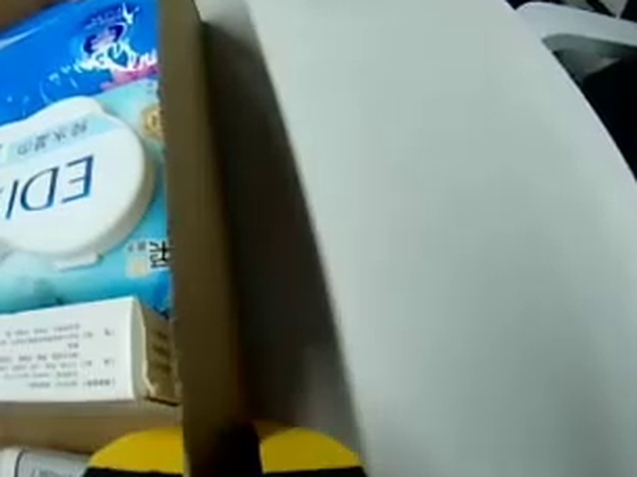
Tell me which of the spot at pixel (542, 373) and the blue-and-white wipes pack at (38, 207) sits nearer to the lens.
the blue-and-white wipes pack at (38, 207)
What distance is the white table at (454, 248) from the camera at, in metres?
Depth: 0.177 m.
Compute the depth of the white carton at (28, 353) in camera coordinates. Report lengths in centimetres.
Roughly 10.0 cm.
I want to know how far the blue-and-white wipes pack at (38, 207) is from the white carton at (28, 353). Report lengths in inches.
~2.0 in
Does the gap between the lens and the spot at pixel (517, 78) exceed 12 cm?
yes
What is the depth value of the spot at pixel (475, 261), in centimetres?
It's about 17.4 cm away.
